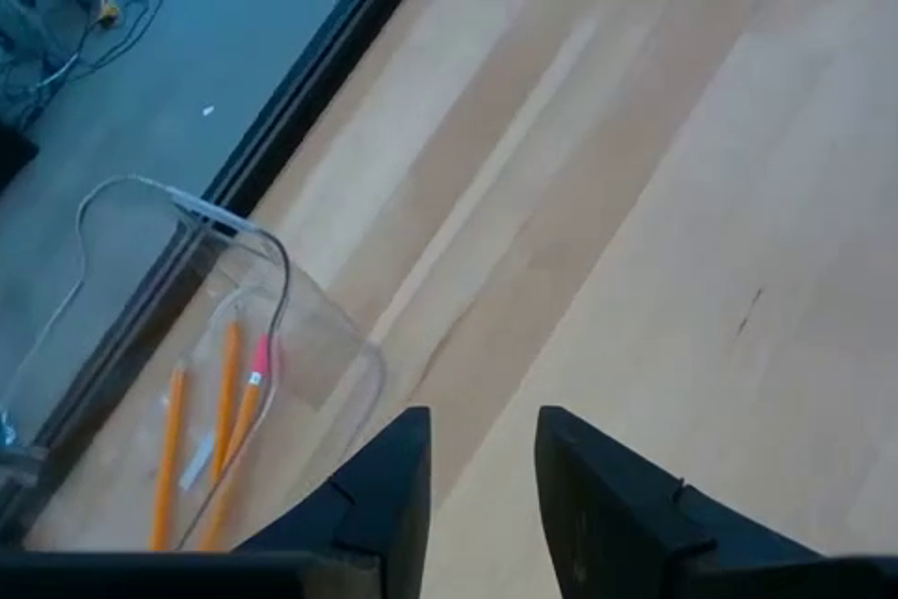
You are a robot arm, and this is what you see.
### Camera distance of the orange pencil @ 158,538? Report lengths in centimetres.
35.4 cm

### pointing at the orange pencil @ 158,538: required horizontal and vertical move
Report lengths in centimetres.
17.0 cm left / 17.6 cm down

